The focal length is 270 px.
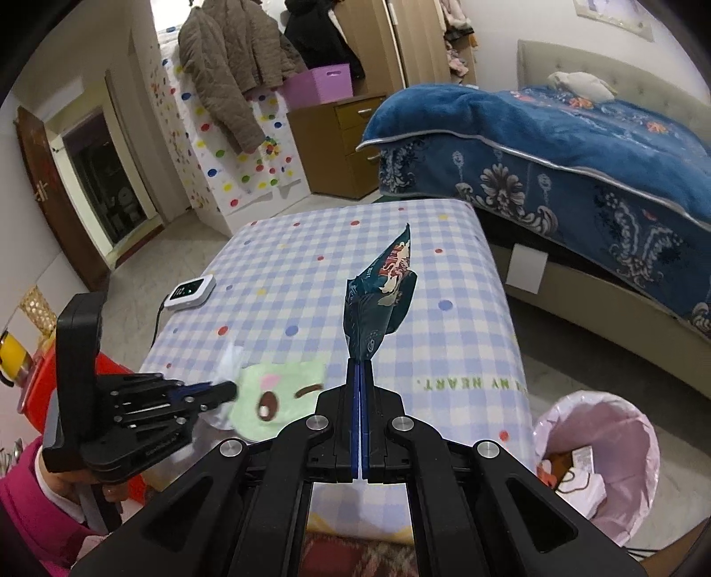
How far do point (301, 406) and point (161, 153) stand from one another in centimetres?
323.3

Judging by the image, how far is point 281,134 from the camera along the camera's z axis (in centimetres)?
141.2

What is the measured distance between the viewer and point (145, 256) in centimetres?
195.0

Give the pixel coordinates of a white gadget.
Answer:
[190, 291]

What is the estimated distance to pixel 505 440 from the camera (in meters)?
0.169

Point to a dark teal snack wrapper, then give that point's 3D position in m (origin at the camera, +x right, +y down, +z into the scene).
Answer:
[378, 302], at (0.008, 0.000, 0.114)

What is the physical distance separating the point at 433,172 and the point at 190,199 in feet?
6.568

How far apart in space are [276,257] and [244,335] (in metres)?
0.153

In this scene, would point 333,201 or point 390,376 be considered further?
point 333,201

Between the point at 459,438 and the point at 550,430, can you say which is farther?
the point at 550,430

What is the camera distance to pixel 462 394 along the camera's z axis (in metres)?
0.201

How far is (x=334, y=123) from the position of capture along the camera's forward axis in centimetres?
120.5

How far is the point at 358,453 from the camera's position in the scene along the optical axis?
74 mm

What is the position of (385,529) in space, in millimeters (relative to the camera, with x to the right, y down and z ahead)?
(18, 152, 136)

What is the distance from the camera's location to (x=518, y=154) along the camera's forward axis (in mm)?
359

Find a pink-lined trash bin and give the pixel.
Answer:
(596, 457)

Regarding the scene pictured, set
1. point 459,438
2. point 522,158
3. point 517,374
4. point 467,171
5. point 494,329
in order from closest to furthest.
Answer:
1. point 459,438
2. point 517,374
3. point 494,329
4. point 522,158
5. point 467,171

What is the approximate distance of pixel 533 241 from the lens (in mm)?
482

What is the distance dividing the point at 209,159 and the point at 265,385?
145.8 centimetres

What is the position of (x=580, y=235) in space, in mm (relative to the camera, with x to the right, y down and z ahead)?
(409, -124, 373)
